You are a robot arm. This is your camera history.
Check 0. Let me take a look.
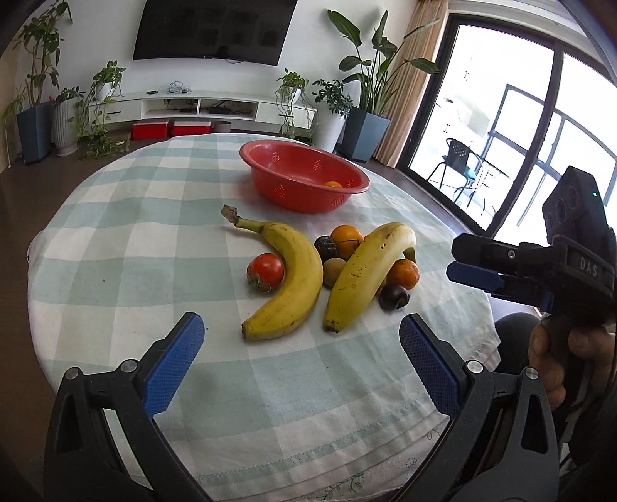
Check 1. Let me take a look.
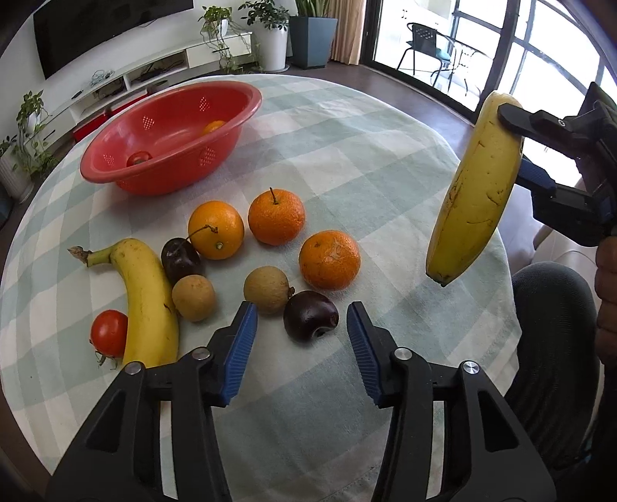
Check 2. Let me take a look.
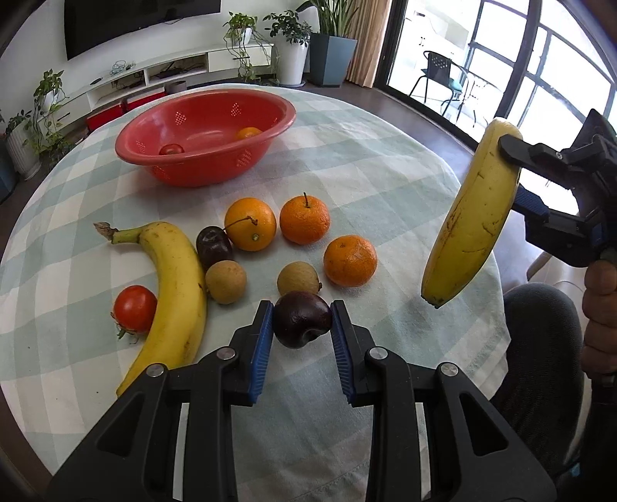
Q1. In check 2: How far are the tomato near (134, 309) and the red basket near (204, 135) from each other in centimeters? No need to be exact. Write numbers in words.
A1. twenty-five centimetres

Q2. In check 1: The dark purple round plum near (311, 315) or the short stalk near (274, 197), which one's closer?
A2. the dark purple round plum

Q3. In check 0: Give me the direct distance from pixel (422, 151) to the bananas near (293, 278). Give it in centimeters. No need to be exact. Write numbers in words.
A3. three hundred ten centimetres

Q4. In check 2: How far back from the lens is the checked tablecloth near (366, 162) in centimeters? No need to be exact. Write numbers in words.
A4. twenty-seven centimetres

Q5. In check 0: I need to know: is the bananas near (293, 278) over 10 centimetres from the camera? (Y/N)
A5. Y

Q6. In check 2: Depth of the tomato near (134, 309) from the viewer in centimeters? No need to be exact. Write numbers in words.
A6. twelve centimetres

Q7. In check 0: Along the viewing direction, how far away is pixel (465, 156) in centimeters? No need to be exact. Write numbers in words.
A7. two hundred five centimetres

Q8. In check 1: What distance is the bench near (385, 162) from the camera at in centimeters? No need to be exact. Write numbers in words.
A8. twenty-three centimetres

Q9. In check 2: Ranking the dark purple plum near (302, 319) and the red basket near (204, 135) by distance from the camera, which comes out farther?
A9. the red basket

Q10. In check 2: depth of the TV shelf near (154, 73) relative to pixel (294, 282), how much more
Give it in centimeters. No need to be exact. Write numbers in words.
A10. one hundred fifteen centimetres

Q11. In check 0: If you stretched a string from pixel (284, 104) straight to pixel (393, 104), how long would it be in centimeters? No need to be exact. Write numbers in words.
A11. one hundred thirty-eight centimetres

